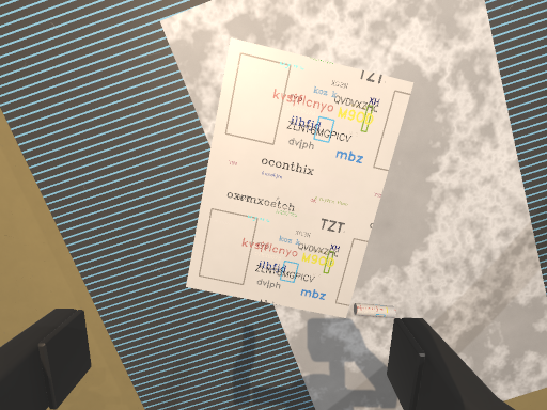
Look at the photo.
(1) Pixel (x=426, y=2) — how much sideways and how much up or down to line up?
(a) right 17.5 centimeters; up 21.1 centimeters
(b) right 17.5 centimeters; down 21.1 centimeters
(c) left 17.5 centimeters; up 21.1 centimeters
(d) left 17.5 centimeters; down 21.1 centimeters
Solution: (a)
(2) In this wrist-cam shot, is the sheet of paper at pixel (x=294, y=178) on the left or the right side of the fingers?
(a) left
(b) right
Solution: (b)
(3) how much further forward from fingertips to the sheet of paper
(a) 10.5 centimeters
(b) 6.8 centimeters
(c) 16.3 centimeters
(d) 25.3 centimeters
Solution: (d)
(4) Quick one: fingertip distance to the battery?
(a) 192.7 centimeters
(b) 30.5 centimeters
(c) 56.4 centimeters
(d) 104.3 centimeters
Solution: (b)
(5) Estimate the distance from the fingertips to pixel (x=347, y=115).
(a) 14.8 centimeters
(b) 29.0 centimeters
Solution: (b)
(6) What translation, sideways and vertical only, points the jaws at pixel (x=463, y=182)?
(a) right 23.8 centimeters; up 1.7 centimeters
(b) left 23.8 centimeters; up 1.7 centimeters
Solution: (a)
